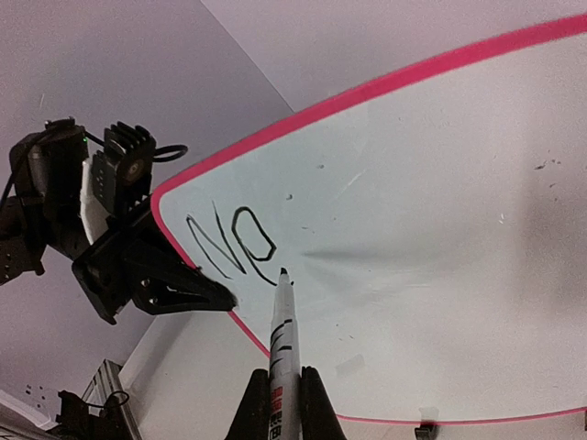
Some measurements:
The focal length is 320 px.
| point (306, 215) camera depth (cm) | 13.6 |
| point (277, 194) camera depth (cm) | 13.6 |
| point (478, 111) camera depth (cm) | 8.2 |
| the black-and-white marker located at (282, 344) camera depth (cm) | 10.2 |
| point (204, 340) camera depth (cm) | 49.5 |
| point (157, 310) camera depth (cm) | 22.1 |
| real distance the black-and-white marker located at (282, 344) to point (157, 310) (cm) | 15.6 |
| sensor-to-point (254, 314) distance (cm) | 20.4 |
